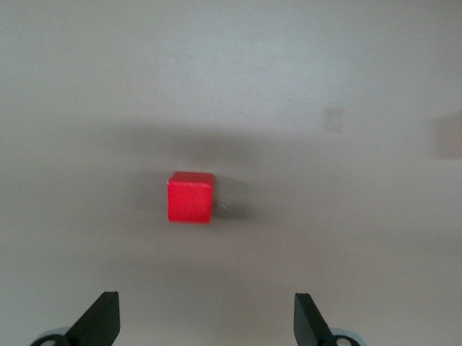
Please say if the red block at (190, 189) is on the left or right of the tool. Left, that's it.
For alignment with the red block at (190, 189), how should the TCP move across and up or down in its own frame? The gripper should go 0.030 meters to the left and 0.045 meters up.
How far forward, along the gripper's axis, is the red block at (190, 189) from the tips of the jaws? Close to 0.172 meters.
